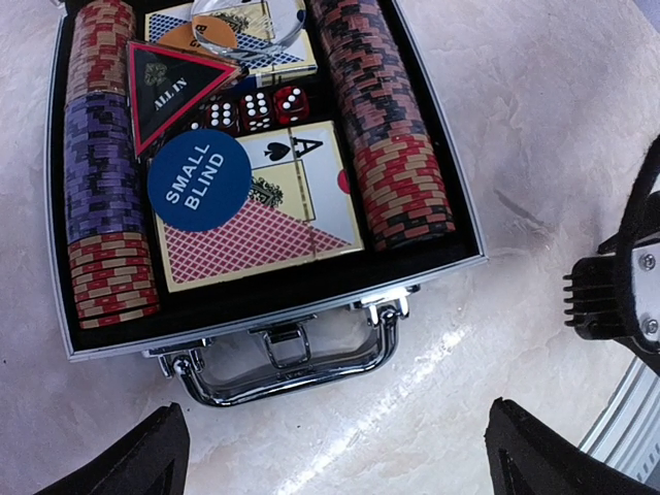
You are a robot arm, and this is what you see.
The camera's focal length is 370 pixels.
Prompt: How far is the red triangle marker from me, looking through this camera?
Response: 14.6cm

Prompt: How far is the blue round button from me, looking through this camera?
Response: 15.3cm

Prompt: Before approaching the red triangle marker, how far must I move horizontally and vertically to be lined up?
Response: left: 7.5cm, then up: 9.3cm

